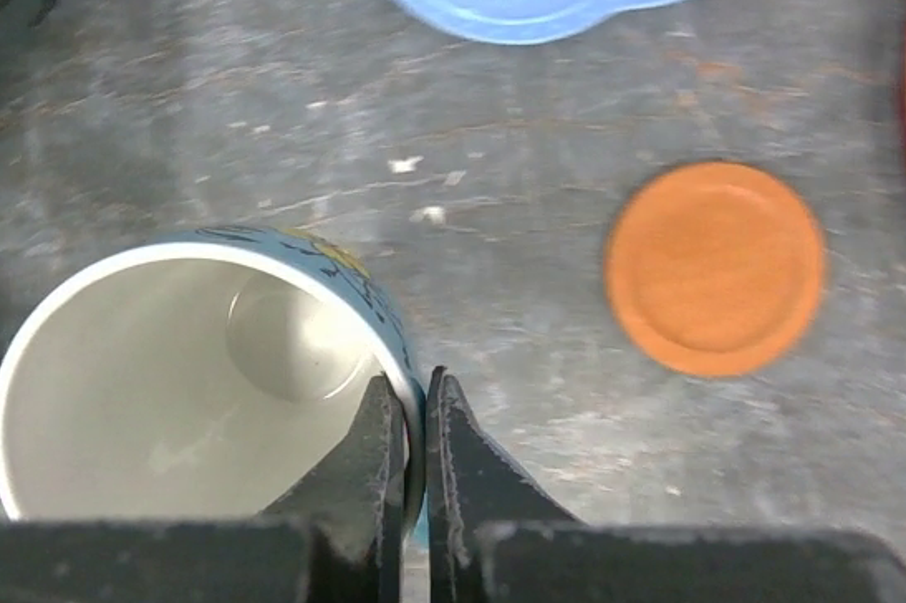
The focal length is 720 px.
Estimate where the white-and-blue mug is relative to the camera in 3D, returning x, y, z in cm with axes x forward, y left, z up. [18.3, 5.9, -1.2]
